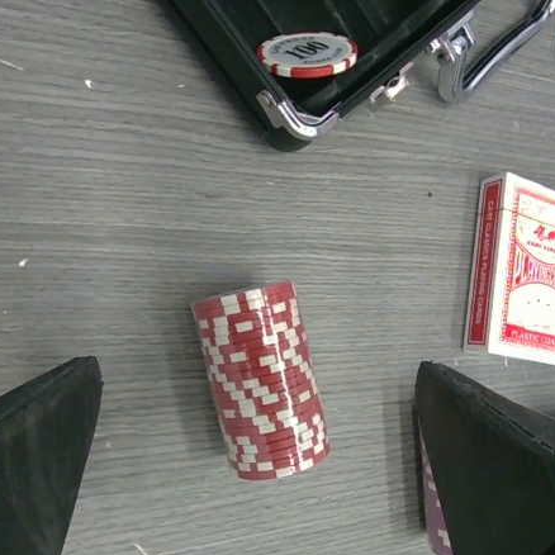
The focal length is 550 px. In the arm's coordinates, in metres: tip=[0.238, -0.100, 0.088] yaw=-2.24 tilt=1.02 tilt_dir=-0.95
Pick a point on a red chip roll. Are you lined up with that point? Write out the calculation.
Red chip roll: pixel (248, 323)
Going straight down, the gripper lands at: (179, 366)
Offset right in the image ~ 0.015 m
Offset up in the image ~ 0.015 m
Image right, in the arm's axes = (cos(yaw), sin(yaw)) = (cos(-2.24), sin(-2.24)) = (-0.620, -0.784)
Image up, in the arm's axes = (-sin(yaw), cos(yaw)) = (0.784, -0.620)
Move = offset right * image right + offset up * image up = 0.015 * (-0.620, -0.784) + 0.015 * (0.784, -0.620) = (0.002, -0.021) m
New position = tip + move = (0.238, -0.100) + (0.002, -0.021) = (0.240, -0.121) m
Length of the move = sqrt(0.002**2 + (-0.021)**2) = 0.021 m
Lined up (within 0.02 m)? 0.021 >= 0.02, so no
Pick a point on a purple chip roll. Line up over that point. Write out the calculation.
Purple chip roll: pixel (435, 544)
Going straight down, the gripper lands at: (179, 366)
Offset right in the image ~ 0.115 m
Offset up in the image ~ -0.081 m
Image right, in the arm's axes = (cos(yaw), sin(yaw)) = (cos(-2.24), sin(-2.24)) = (-0.620, -0.784)
Image up, in the arm's axes = (-sin(yaw), cos(yaw)) = (0.784, -0.620)
Move = offset right * image right + offset up * image up = 0.115 * (-0.620, -0.784) + (-0.081) * (0.784, -0.620) = (-0.135, -0.040) m
New position = tip + move = (0.238, -0.100) + (-0.135, -0.040) = (0.103, -0.140) m
Length of the move = sqrt((-0.135)**2 + (-0.040)**2) = 0.141 m
Already lined up (within 0.02 m)? 0.141 >= 0.02, so no
